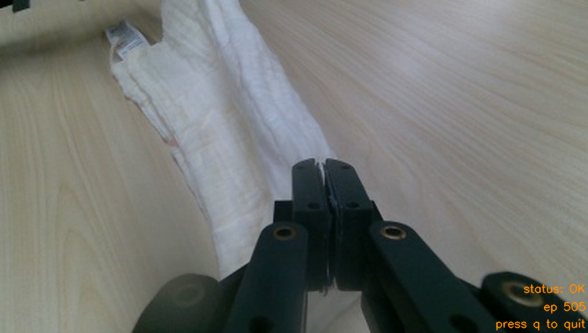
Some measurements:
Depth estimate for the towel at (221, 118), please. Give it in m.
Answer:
about 0.215 m
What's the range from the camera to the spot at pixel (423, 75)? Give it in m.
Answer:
about 0.230 m
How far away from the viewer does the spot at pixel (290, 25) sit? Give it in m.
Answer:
about 0.295 m
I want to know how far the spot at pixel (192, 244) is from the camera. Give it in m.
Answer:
about 0.168 m
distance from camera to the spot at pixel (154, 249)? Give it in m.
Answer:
about 0.170 m
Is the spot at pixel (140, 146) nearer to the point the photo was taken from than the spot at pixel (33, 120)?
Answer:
yes
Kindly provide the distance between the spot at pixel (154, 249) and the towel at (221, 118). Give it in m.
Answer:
about 0.097 m
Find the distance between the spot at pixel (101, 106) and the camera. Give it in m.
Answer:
about 0.252 m
